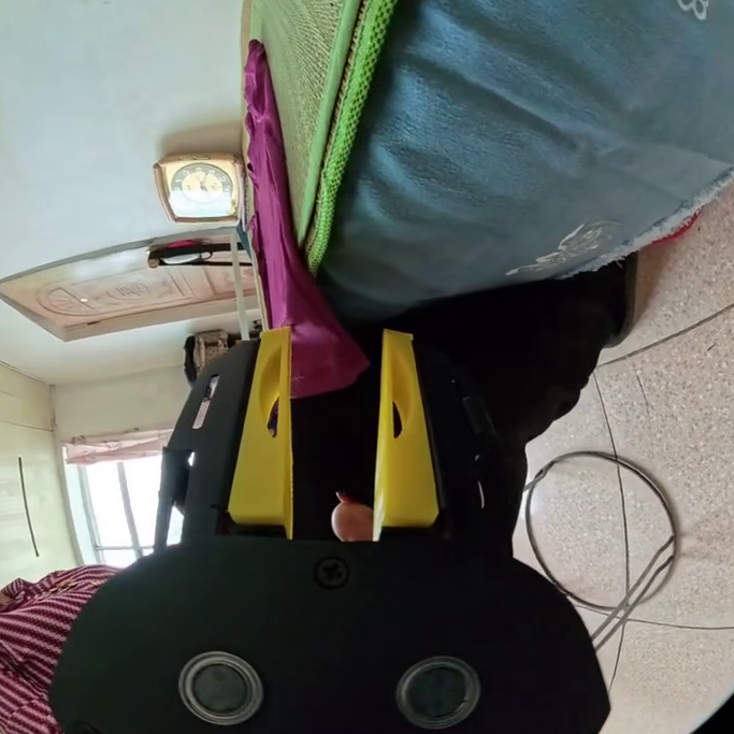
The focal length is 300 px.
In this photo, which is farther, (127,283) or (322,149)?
(127,283)

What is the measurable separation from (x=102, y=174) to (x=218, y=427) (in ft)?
3.466

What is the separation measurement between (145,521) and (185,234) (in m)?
2.488

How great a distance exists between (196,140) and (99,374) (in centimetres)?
228.6

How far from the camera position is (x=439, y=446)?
78 millimetres

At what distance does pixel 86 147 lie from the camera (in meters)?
0.442

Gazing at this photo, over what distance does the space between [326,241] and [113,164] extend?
98.9 cm

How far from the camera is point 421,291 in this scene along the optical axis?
15.6cm

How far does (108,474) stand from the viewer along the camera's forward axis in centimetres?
196.3

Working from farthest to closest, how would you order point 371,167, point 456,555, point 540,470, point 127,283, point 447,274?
point 127,283, point 540,470, point 447,274, point 371,167, point 456,555

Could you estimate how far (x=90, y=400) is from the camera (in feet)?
6.150

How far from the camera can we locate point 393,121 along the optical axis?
6.0cm

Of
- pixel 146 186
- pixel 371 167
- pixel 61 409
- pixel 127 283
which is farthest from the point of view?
pixel 61 409

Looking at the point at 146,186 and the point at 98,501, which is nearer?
the point at 146,186

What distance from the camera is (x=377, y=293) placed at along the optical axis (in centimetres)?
15.2

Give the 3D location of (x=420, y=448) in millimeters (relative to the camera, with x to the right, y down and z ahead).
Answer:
(14, 21, 77)

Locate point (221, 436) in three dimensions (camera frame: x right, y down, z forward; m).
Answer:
(-0.038, 0.019, 0.072)

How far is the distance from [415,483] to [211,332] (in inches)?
80.18

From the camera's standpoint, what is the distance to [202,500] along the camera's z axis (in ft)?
0.195

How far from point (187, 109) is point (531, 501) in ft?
4.030

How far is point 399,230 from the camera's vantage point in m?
0.102

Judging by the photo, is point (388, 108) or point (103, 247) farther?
point (103, 247)

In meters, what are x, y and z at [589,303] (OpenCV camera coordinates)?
(0.190, -0.049, 0.216)
